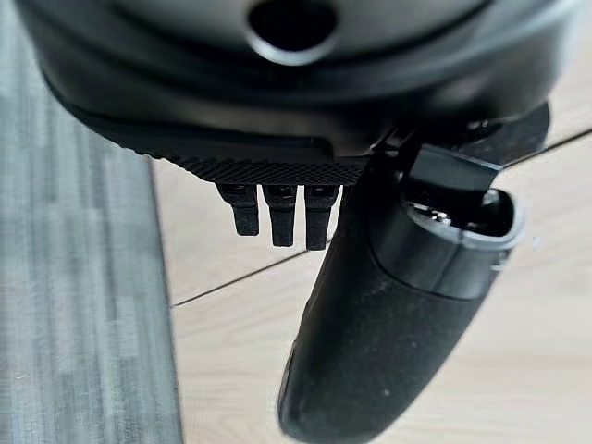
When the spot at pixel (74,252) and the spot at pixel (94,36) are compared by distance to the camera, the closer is the spot at pixel (94,36).
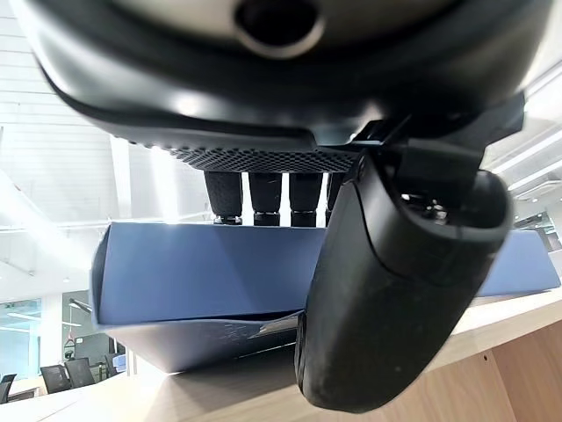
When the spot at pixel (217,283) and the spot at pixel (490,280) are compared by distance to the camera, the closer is the spot at pixel (217,283).
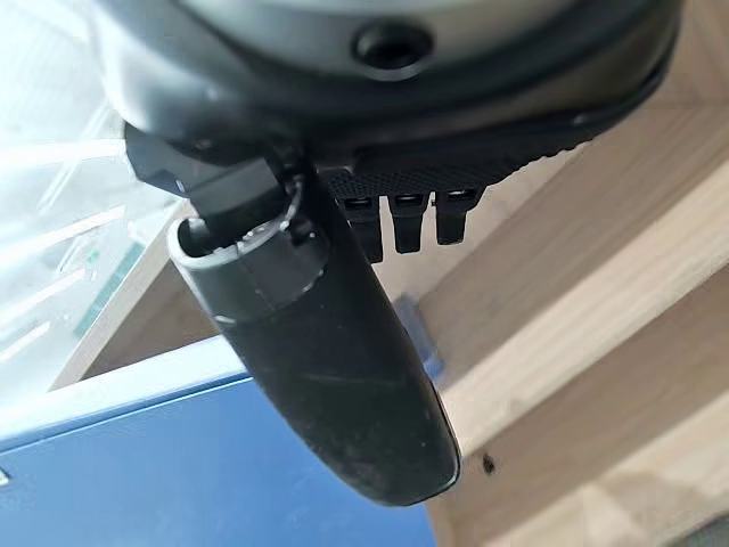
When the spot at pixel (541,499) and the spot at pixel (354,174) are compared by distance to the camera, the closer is the spot at pixel (354,174).
